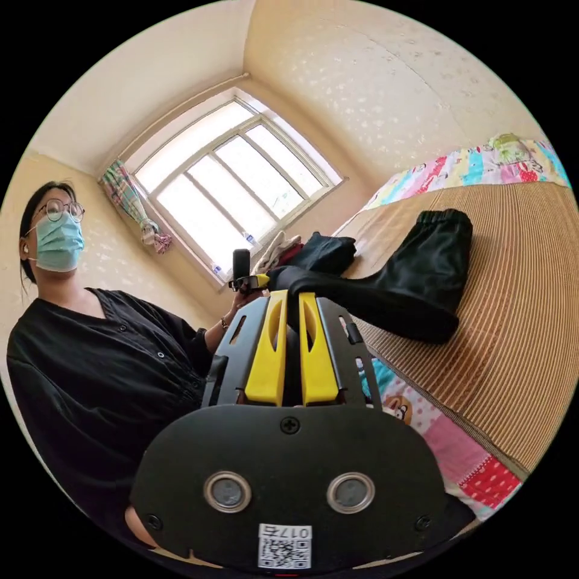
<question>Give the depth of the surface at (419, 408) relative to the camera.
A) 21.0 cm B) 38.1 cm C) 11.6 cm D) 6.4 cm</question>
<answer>A</answer>
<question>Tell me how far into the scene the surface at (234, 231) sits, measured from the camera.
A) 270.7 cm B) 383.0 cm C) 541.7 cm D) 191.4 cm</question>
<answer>D</answer>
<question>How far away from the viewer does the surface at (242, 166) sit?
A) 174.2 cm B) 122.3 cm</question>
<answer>A</answer>
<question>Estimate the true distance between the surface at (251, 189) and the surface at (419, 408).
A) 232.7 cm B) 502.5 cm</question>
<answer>A</answer>
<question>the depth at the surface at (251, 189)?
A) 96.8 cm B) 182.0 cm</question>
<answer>B</answer>
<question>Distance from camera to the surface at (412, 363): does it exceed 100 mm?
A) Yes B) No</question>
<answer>A</answer>
